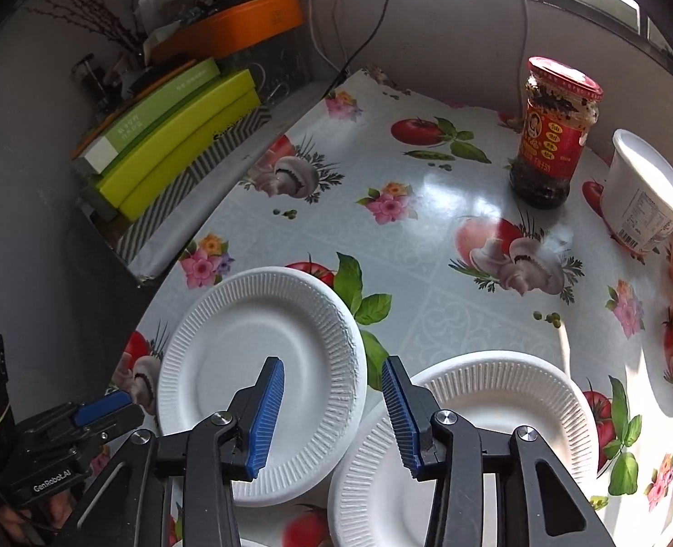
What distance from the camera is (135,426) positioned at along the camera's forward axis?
142 millimetres

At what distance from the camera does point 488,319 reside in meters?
0.173

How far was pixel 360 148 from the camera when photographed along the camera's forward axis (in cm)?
30.0

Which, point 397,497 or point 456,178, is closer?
point 397,497

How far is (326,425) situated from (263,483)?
0.056 m

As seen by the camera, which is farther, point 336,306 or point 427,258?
point 427,258

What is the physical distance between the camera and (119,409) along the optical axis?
13.8 cm

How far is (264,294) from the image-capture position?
212 millimetres

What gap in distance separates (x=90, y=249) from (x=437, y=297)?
1.046 m

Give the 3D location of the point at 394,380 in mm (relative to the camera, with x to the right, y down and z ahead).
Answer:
(21, 38, 93)

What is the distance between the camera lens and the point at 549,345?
0.151 m

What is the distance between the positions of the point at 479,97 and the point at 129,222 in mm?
539

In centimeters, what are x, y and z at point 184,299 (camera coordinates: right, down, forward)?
(-14.2, 2.3, 23.5)

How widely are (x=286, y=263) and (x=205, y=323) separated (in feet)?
0.289

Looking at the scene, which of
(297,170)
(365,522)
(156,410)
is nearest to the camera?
(365,522)

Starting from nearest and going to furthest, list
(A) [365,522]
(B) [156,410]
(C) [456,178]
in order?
(A) [365,522]
(B) [156,410]
(C) [456,178]

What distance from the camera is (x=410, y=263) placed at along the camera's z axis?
21.0cm

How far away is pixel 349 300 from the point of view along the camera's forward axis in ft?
0.670

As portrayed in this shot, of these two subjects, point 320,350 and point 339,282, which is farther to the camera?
point 339,282

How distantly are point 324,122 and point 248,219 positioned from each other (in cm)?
15.4

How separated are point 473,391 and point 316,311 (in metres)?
0.113

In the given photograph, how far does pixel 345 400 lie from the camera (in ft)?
0.482

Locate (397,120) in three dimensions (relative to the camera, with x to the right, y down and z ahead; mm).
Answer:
(81, -202, 323)
